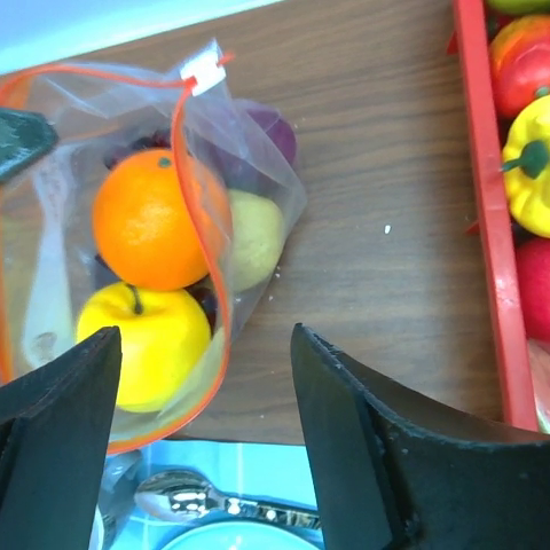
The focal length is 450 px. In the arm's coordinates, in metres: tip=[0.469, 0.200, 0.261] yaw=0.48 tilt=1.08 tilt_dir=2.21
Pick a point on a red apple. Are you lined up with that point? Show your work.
Red apple: at (541, 257)
Spot straight below the gripper: (290, 353)
Gap right in the image ≈ 0.161 m
Gap up in the image ≈ 0.055 m
Image right, in the arm's axes = (cos(yaw), sin(yaw)) = (cos(0.48), sin(0.48)) = (0.887, 0.462)
Image up, in the arm's axes = (-sin(yaw), cos(yaw)) = (-0.462, 0.887)
Move = gap right × image right + gap up × image up = 0.161 × (0.887, 0.462) + 0.055 × (-0.462, 0.887) = (0.117, 0.123) m
New position = tip + move = (0.469, 0.200) + (0.117, 0.123) = (0.586, 0.323) m
Distance to move = √(0.117² + 0.123²) = 0.170 m
Lined up (within 0.02 m)? 0.170 ≥ 0.02, so no
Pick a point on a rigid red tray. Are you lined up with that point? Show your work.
Rigid red tray: at (518, 403)
Spot straight below the gripper: (290, 353)
Gap right in the image ≈ 0.139 m
Gap up in the image ≈ -0.032 m
Image right, in the arm's axes = (cos(yaw), sin(yaw)) = (cos(0.48), sin(0.48)) = (0.887, 0.462)
Image up, in the arm's axes = (-sin(yaw), cos(yaw)) = (-0.462, 0.887)
Move = gap right × image right + gap up × image up = 0.139 × (0.887, 0.462) + (-0.032) × (-0.462, 0.887) = (0.138, 0.036) m
New position = tip + move = (0.469, 0.200) + (0.138, 0.036) = (0.607, 0.236) m
Distance to move = √(0.138² + 0.036²) = 0.143 m
Lined up (within 0.02 m)? 0.143 ≥ 0.02, so no
